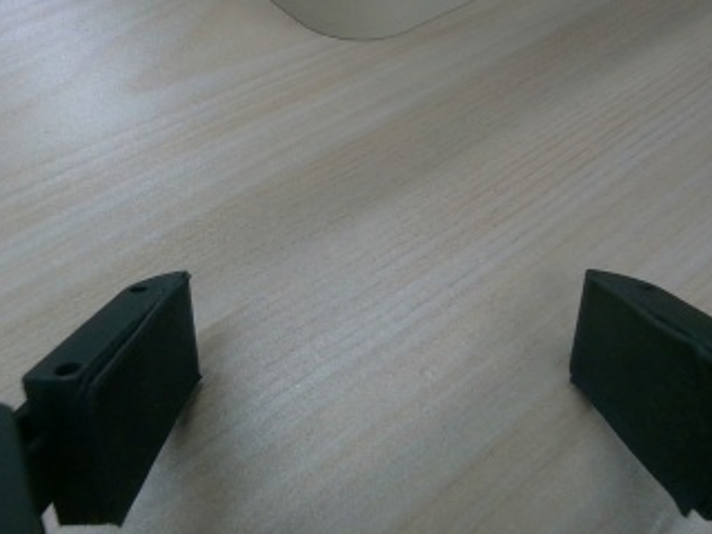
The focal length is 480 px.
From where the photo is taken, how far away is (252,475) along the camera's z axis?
0.094 m

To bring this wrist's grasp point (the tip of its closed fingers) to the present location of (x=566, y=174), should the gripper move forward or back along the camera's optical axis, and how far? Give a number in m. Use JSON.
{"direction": "forward", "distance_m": 0.018}

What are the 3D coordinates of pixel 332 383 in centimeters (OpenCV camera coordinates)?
(-0.5, 2.5, 10.3)

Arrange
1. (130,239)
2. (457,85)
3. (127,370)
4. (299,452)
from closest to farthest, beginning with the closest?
(127,370), (299,452), (130,239), (457,85)

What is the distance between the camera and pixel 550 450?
3.84 inches

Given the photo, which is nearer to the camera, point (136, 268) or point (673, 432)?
point (673, 432)

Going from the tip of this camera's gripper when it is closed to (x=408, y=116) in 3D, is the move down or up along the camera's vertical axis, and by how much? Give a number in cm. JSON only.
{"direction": "up", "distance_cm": 5.1}

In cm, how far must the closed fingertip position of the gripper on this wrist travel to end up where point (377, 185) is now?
3.3

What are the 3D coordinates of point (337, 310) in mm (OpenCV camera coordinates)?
(-4, 10, 111)

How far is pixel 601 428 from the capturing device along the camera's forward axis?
0.100 meters

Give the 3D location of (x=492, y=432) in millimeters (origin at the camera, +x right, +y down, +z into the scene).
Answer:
(28, 34, 99)

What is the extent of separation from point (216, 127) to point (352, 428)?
9.1 centimetres

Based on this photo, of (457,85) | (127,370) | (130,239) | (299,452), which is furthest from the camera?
(457,85)

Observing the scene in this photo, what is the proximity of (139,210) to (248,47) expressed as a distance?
0.067 meters

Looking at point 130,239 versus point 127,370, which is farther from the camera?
point 130,239

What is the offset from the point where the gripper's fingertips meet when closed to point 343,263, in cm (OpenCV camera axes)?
(-1.1, -0.8, 0.3)

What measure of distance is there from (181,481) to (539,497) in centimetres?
6.9

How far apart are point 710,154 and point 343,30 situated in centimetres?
11.4

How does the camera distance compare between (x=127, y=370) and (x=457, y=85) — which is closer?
(x=127, y=370)

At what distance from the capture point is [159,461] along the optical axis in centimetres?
9.4

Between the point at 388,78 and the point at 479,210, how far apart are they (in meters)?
0.053

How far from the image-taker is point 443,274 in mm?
116

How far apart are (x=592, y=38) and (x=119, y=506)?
0.181 m

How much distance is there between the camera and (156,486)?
0.303ft

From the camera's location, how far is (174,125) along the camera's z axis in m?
0.137

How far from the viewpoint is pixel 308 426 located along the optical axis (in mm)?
98

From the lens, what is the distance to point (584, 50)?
15.7 centimetres
